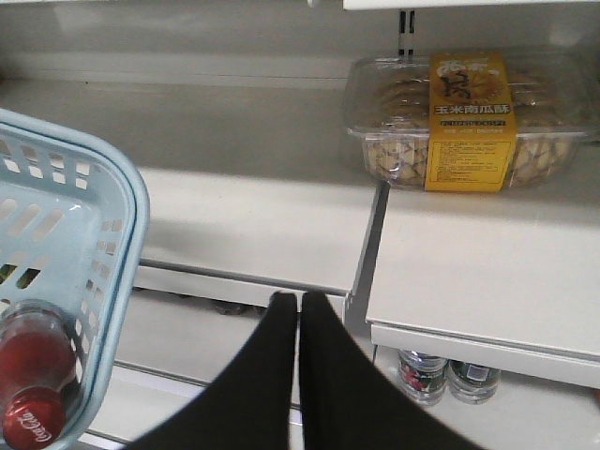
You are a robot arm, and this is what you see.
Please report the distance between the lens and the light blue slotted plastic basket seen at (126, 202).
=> 11.7 inches
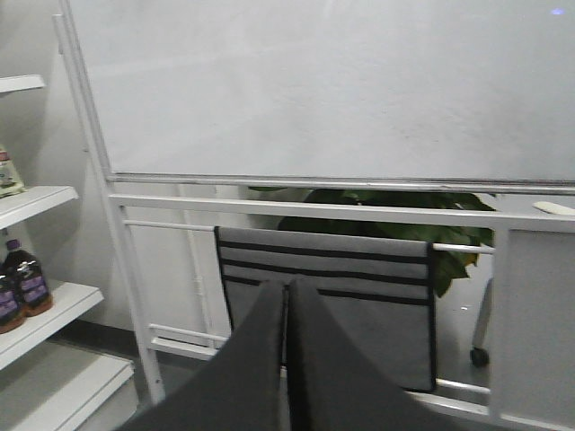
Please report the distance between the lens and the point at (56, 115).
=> 56.6 inches
